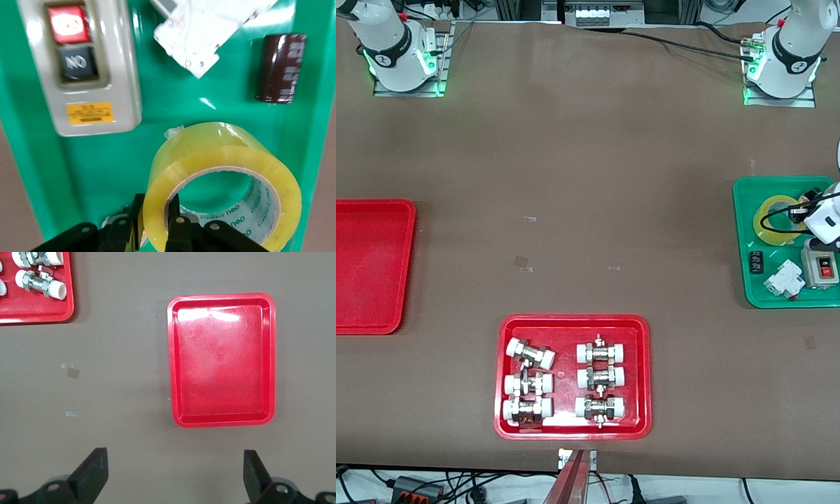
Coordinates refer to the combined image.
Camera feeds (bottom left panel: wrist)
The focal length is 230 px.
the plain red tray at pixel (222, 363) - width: 26.8 centimetres
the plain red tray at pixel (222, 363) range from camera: 60.9 centimetres
